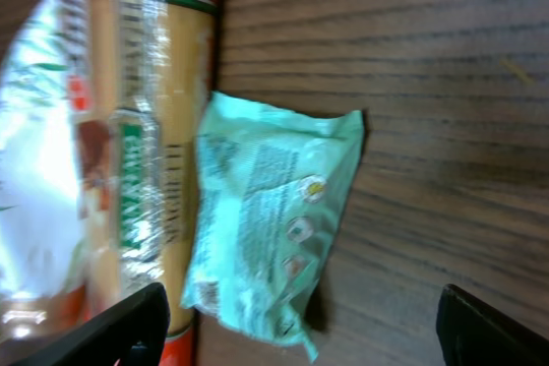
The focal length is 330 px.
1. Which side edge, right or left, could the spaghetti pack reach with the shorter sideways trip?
left
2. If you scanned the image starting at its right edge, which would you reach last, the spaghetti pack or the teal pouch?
the spaghetti pack
